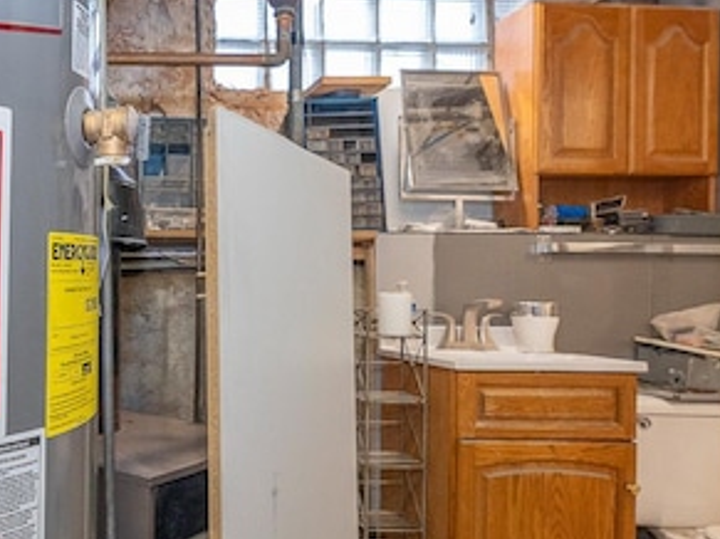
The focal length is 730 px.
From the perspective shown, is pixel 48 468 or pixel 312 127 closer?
pixel 48 468

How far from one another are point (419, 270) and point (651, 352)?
0.92m

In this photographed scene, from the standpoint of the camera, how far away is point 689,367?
2.59 m

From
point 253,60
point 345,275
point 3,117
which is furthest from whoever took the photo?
point 253,60

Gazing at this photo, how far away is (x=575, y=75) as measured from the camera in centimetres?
303

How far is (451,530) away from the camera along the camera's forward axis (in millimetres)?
2069

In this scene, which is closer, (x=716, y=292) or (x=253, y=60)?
(x=253, y=60)

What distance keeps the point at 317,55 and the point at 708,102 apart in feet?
5.93

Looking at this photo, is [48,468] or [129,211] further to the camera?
[129,211]

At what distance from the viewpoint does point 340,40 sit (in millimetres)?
3800

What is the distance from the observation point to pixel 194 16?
2423 millimetres

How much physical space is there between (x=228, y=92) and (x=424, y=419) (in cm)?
128

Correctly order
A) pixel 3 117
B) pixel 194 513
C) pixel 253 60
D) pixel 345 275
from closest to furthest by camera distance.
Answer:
pixel 3 117 → pixel 194 513 → pixel 345 275 → pixel 253 60

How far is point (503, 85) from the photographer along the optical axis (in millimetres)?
3238

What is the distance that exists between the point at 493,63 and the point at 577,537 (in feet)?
7.26

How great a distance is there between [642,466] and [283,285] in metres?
1.65

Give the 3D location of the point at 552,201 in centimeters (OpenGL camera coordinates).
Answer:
(84, 30, -325)

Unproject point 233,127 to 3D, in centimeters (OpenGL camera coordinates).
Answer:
(-21, 23, -121)

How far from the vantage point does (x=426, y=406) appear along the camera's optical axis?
2263 mm

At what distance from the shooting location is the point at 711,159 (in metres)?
3.12

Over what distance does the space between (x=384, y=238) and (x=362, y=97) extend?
22.7 inches

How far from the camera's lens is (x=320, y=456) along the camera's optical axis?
1.54 meters

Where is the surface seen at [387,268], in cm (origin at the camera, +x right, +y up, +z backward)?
(10, 0, -267)
